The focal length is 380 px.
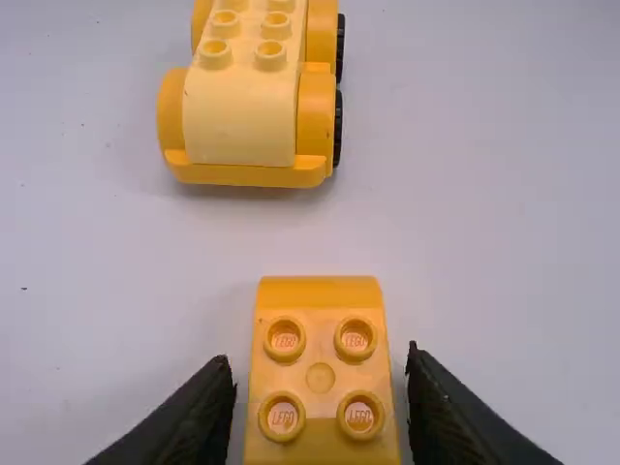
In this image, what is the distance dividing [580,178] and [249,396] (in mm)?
142

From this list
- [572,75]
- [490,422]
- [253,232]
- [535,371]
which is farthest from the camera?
[572,75]

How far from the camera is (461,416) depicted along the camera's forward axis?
0.205ft

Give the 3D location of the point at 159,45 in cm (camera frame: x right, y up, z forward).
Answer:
(-7.6, 9.1, 17.8)

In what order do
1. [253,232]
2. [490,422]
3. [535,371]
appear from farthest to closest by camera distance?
[253,232], [535,371], [490,422]

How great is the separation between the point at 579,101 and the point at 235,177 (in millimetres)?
155

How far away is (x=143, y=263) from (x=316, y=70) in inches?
3.43

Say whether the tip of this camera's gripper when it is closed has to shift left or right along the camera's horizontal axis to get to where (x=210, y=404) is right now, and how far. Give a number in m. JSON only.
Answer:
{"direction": "left", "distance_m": 0.022}

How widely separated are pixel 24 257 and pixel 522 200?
0.170 meters

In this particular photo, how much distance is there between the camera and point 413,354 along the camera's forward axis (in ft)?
0.306

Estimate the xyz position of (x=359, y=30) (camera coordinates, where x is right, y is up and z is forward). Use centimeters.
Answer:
(2.1, 10.3, 18.9)

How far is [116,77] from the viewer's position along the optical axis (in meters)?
0.165

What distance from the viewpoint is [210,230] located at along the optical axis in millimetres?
126

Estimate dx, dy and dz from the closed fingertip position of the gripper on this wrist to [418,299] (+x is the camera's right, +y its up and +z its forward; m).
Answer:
(0.030, 0.015, 0.021)

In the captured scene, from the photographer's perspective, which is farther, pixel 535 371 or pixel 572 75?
pixel 572 75

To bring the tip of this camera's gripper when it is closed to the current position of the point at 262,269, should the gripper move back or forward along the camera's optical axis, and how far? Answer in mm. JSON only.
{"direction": "forward", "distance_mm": 25}

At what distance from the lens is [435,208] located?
0.133 m

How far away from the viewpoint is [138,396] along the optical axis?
9.9 centimetres

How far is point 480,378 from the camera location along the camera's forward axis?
0.104 meters

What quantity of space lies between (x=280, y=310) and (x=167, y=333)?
0.041 meters

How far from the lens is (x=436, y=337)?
0.110m

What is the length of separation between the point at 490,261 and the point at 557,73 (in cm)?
11.4

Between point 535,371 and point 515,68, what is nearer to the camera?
point 535,371

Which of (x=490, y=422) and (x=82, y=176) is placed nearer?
(x=490, y=422)

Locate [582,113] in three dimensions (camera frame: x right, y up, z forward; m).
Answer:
(0.114, 0.053, 0.161)

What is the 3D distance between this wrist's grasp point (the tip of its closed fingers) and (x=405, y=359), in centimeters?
2.7

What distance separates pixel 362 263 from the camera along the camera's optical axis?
0.399ft
